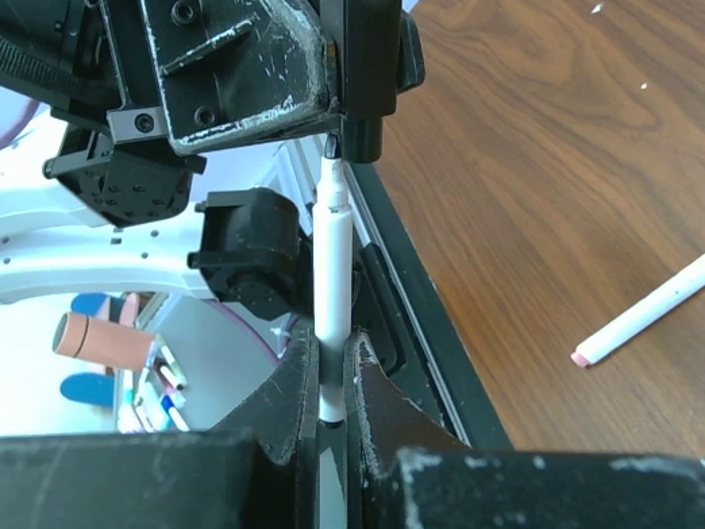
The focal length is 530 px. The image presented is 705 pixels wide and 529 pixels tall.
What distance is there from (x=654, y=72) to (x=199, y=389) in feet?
1.865

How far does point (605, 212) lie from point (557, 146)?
0.068 metres

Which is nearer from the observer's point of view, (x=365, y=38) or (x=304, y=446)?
(x=304, y=446)

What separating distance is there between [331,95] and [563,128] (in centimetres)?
32.2

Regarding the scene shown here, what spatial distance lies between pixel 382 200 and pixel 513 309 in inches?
7.69

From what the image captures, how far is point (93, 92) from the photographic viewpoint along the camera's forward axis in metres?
0.240

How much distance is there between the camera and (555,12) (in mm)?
421

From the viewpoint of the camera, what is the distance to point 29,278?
0.393 metres

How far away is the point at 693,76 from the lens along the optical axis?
31.9cm

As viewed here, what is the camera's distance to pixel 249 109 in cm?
13.4

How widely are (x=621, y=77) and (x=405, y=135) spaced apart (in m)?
0.206

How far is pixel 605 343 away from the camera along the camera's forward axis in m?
0.297

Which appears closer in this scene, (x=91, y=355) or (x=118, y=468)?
(x=118, y=468)

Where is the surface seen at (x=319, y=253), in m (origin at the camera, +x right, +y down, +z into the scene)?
(-0.008, -0.003, 0.124)

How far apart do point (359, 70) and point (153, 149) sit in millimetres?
199

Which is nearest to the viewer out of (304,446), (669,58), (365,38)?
(304,446)

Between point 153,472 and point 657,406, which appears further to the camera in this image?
point 657,406

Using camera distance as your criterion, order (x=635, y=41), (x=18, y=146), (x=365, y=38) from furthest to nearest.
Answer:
(x=635, y=41), (x=18, y=146), (x=365, y=38)

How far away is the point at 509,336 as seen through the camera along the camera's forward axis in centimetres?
35.4

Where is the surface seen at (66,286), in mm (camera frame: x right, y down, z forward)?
(-223, 17, 405)

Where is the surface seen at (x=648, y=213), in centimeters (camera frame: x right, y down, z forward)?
(17.1, -2.9, 31.1)

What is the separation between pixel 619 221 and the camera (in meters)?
0.323

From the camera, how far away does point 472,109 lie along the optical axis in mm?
457
